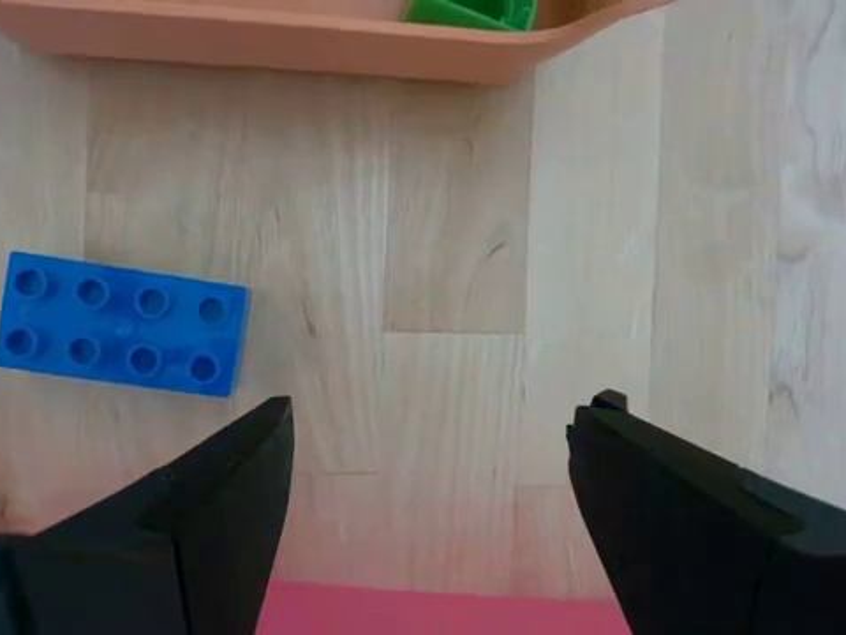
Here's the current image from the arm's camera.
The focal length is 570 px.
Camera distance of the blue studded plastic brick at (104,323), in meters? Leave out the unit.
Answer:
0.152
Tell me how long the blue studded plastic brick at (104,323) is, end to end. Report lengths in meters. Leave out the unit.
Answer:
0.062
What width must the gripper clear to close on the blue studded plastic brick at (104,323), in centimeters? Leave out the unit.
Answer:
3.0
